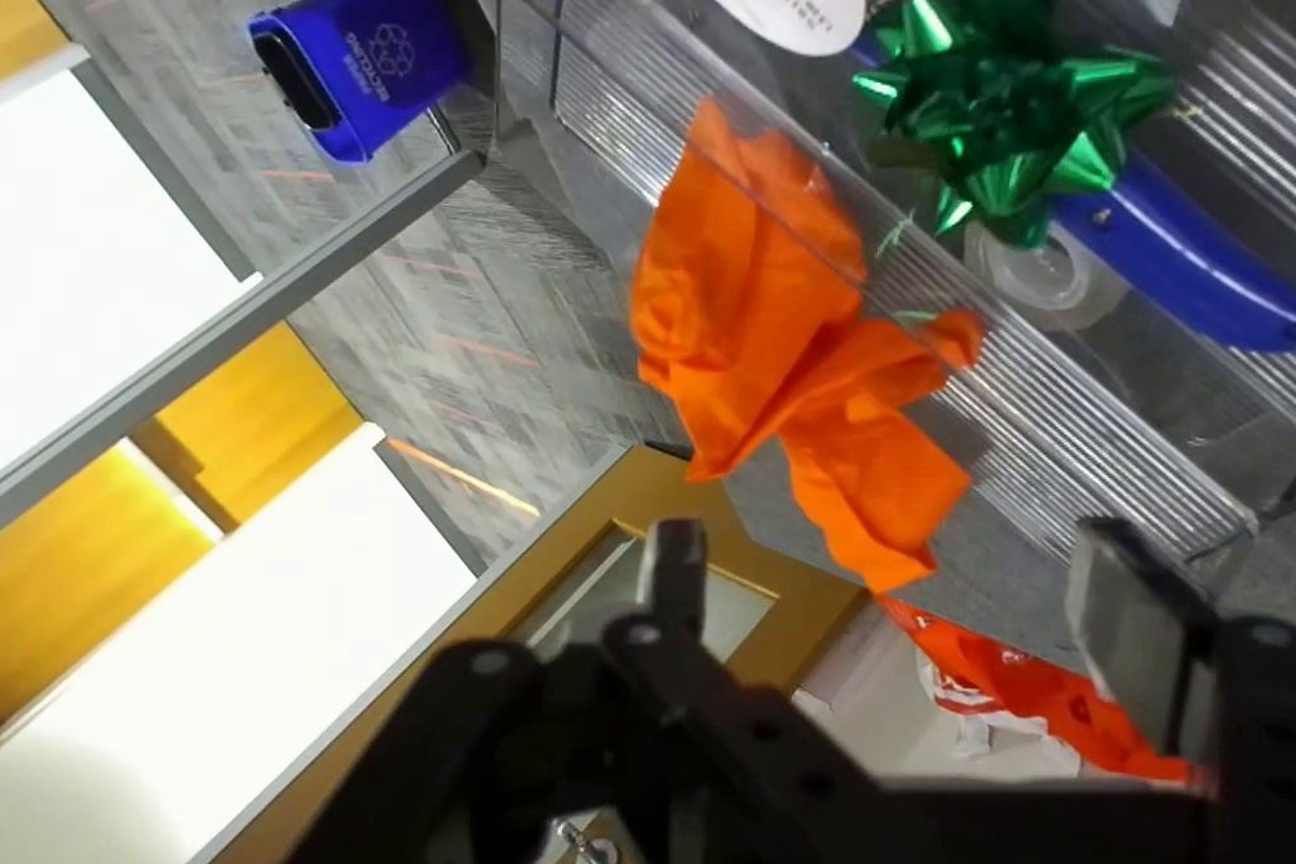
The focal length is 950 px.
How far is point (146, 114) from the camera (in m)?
3.869
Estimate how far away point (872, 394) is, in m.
0.284
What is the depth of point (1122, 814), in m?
0.093
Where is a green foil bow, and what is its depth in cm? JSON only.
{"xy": [1009, 111], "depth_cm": 22.7}
